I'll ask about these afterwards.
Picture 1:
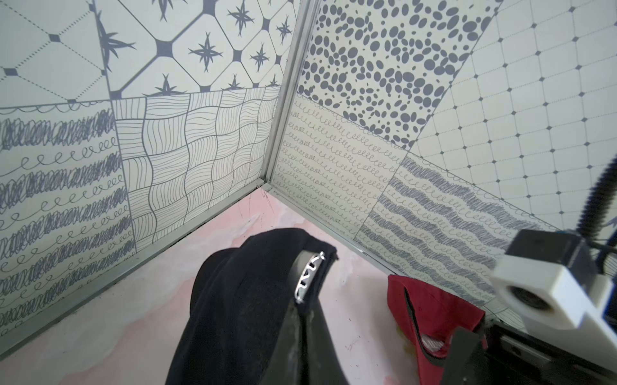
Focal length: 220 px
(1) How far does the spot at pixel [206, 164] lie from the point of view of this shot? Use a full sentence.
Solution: Relative to the camera, the spot at pixel [206, 164] sits at a depth of 46.3 cm.
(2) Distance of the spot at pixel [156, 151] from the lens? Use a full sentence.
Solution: The spot at pixel [156, 151] appears at a camera distance of 34.3 cm.
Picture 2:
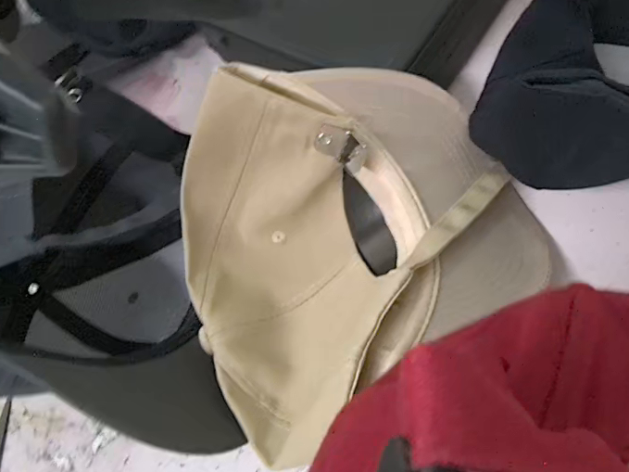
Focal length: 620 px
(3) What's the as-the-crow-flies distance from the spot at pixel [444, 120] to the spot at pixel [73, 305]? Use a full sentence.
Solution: The distance of the spot at pixel [444, 120] from the spot at pixel [73, 305] is about 29.5 cm.
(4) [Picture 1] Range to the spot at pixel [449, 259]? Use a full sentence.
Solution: As far as I can tell, the spot at pixel [449, 259] is 55.7 cm from the camera.
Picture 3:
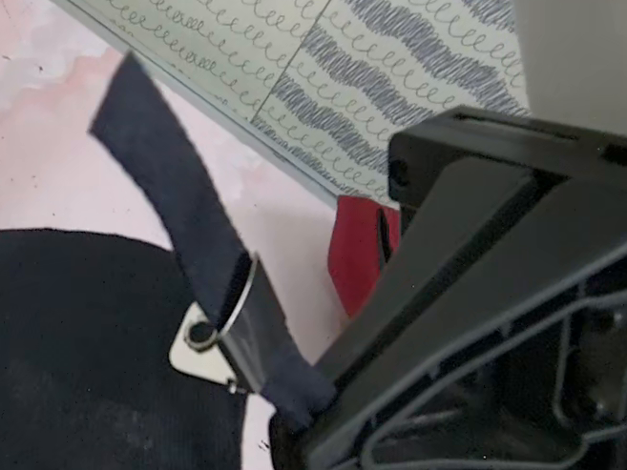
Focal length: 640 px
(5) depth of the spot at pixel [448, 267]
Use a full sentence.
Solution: The estimated depth of the spot at pixel [448, 267] from the camera is 14.7 cm.
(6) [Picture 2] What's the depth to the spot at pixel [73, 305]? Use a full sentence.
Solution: Along the camera's viewing axis, the spot at pixel [73, 305] is 49.7 cm out.
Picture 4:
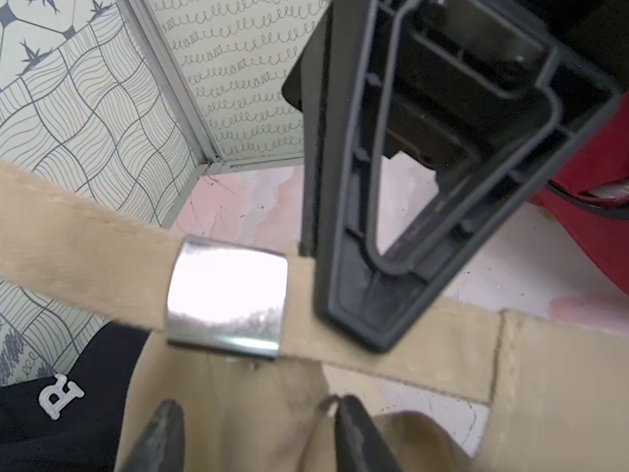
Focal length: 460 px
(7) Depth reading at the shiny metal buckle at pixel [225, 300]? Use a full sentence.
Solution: The distance from the camera to the shiny metal buckle at pixel [225, 300] comes out to 8.4 cm.
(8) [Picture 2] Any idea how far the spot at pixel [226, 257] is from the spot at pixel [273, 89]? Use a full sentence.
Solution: Measured in 3D, the distance from the spot at pixel [226, 257] to the spot at pixel [273, 89] is 10.6 cm.
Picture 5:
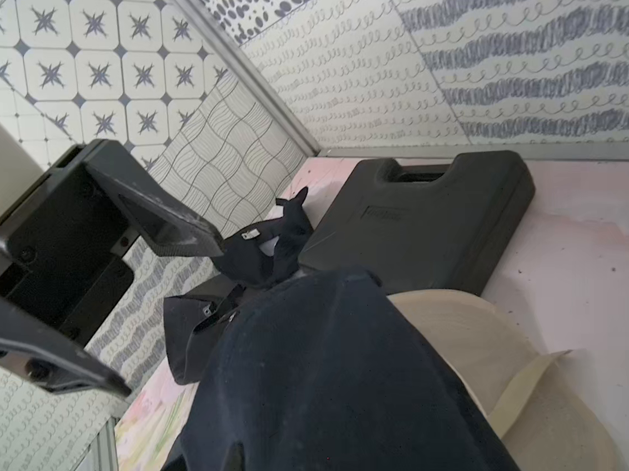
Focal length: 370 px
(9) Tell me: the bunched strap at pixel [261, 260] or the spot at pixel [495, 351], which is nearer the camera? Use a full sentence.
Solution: Measured from the camera, the closer of the bunched strap at pixel [261, 260] and the spot at pixel [495, 351] is the spot at pixel [495, 351].
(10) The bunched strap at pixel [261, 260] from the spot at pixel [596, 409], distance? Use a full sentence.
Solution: The bunched strap at pixel [261, 260] and the spot at pixel [596, 409] sit about 46.3 cm from each other.
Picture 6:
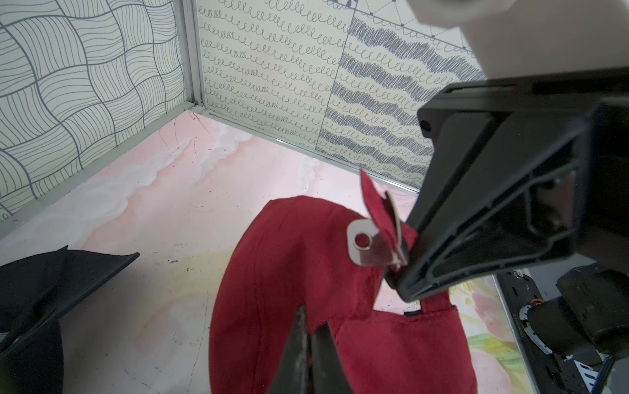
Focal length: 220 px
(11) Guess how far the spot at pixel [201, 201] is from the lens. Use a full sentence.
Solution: Looking through the camera, the spot at pixel [201, 201] is about 36.6 cm away.
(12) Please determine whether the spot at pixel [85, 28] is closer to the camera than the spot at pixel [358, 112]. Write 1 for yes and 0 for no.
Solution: 1
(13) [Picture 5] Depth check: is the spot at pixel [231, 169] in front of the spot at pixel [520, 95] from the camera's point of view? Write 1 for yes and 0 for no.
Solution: 0
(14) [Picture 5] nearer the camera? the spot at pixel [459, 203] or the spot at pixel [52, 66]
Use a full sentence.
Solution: Of the spot at pixel [459, 203] and the spot at pixel [52, 66], the shallower in depth is the spot at pixel [459, 203].
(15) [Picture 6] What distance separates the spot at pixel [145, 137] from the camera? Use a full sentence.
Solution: In camera coordinates, the spot at pixel [145, 137] has a depth of 45.0 cm.
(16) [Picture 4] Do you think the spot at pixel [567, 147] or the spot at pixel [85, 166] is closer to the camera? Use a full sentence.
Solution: In the depth comparison of the spot at pixel [567, 147] and the spot at pixel [85, 166], the closer one is the spot at pixel [567, 147].
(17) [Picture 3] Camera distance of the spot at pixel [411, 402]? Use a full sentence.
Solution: The camera is separated from the spot at pixel [411, 402] by 13.1 cm.
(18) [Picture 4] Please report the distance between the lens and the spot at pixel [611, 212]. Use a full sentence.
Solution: From the lens, the spot at pixel [611, 212] is about 39.4 cm away.
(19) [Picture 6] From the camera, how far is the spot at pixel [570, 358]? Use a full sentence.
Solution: The camera sees the spot at pixel [570, 358] at a depth of 32.0 cm.
